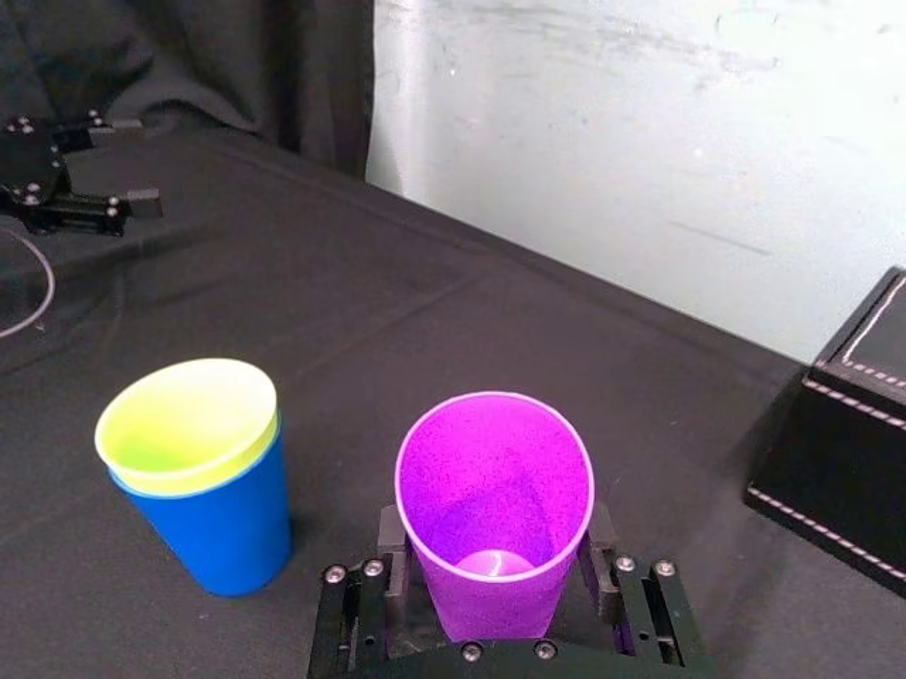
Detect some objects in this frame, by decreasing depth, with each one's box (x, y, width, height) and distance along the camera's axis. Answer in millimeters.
1. black box: [746, 269, 160, 327], 251 mm
2. blue plastic cup: [95, 359, 197, 238], 246 mm
3. yellow plastic cup: [95, 358, 184, 139], 238 mm

